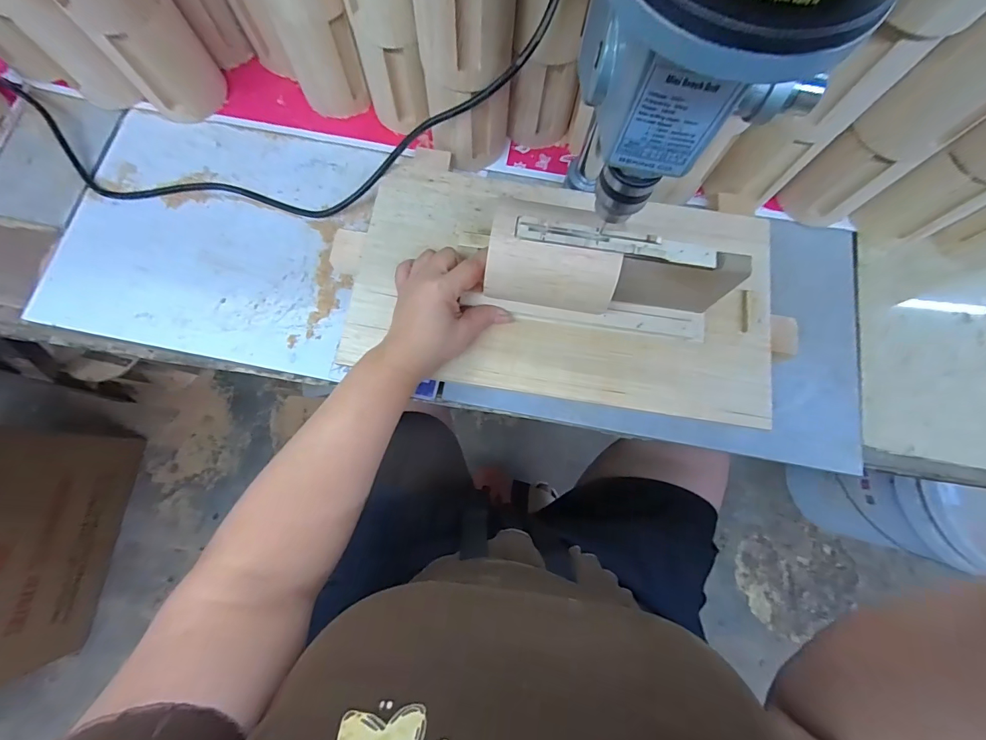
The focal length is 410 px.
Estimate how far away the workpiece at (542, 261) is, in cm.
31.9
